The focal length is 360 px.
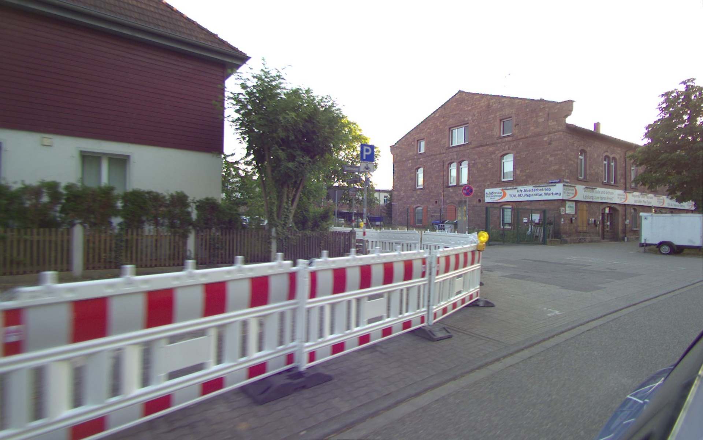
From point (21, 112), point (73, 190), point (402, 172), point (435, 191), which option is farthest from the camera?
point (402, 172)

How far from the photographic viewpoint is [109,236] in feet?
26.1

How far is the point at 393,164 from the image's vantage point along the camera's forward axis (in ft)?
128

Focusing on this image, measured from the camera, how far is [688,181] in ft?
69.0

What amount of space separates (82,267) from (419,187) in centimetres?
3106

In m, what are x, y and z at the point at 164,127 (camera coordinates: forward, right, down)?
(9.99, -5.02, -2.33)

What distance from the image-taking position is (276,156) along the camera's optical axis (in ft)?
33.8

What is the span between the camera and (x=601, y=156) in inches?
1056

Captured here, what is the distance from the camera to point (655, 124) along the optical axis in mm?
20052

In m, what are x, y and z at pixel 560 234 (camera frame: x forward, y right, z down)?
(24.23, 14.24, 1.22)

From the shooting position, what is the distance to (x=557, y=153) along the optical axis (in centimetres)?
2447

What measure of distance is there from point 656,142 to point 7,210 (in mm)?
27813

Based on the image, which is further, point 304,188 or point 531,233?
point 531,233

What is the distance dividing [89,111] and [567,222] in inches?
1033

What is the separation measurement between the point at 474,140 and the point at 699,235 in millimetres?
15701

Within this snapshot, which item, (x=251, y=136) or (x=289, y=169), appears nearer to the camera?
(x=251, y=136)

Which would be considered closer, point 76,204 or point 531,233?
point 76,204

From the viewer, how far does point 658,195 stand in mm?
32193

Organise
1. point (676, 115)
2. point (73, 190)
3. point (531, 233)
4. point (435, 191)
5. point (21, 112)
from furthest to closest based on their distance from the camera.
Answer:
point (435, 191), point (531, 233), point (676, 115), point (21, 112), point (73, 190)

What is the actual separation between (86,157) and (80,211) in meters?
2.46

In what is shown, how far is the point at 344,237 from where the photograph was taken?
38.1 ft

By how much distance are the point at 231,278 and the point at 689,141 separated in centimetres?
2633

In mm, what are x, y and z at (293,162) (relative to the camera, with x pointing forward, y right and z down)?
(9446, -1380, -1338)
